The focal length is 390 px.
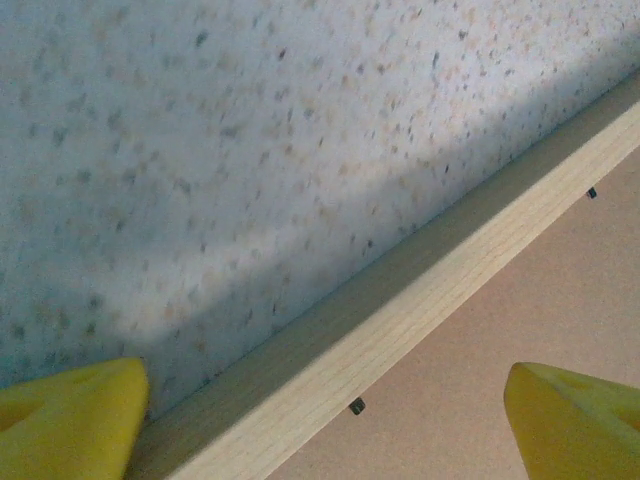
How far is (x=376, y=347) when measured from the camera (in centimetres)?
10.3

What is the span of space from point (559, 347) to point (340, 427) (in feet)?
0.42

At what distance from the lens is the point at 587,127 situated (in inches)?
6.38

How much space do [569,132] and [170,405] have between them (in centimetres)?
18.4

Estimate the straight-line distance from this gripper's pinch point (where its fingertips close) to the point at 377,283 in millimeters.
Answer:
36

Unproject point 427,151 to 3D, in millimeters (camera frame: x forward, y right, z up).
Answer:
(144, 40, 33)

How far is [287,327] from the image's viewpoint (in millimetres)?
119

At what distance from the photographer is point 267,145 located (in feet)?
0.38

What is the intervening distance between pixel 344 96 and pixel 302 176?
1.20 inches

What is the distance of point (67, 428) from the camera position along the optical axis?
0.07 m

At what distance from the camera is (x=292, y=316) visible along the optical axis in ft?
0.40

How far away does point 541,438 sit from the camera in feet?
0.26

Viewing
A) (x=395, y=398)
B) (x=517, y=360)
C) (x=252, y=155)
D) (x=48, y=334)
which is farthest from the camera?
(x=517, y=360)

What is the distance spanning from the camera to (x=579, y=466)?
68 mm

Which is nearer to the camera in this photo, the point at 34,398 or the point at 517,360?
the point at 34,398

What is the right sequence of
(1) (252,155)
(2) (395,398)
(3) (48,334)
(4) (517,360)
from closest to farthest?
(3) (48,334) < (1) (252,155) < (2) (395,398) < (4) (517,360)

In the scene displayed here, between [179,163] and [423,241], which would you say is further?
[423,241]

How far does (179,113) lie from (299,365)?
0.238ft

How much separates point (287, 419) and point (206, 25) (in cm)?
10.4

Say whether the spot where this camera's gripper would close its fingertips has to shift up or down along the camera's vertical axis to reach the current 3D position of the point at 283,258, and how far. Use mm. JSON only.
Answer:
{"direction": "up", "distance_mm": 28}

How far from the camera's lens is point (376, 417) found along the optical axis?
141 mm

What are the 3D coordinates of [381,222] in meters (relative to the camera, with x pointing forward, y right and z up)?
(0.136, 0.021, 0.006)

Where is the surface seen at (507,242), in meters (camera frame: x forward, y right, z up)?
(0.127, 0.061, -0.001)

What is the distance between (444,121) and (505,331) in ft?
0.32

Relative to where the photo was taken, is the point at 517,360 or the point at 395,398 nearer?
the point at 395,398

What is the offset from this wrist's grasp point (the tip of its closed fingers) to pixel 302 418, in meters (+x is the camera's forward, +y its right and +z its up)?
(0.000, -0.005, -0.009)

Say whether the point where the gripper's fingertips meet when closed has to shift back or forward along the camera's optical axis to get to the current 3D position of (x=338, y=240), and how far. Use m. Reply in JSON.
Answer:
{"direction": "forward", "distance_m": 0.035}
